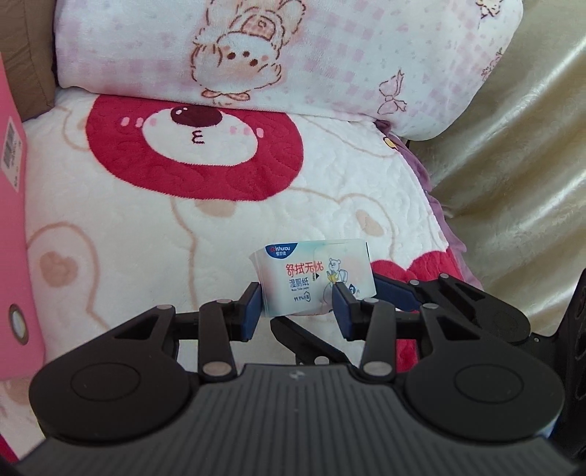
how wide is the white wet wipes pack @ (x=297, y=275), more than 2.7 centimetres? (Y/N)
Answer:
Y
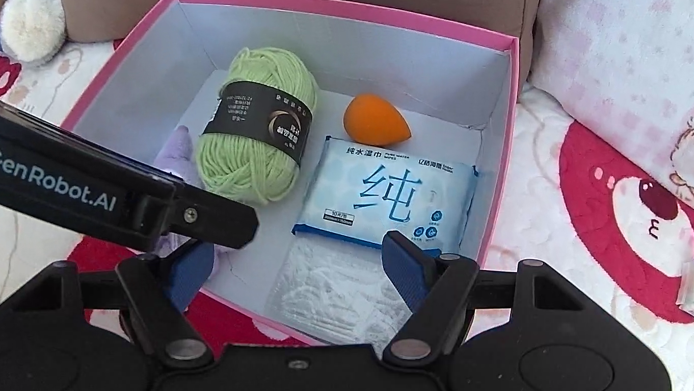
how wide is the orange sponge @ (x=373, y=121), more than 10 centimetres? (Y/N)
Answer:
N
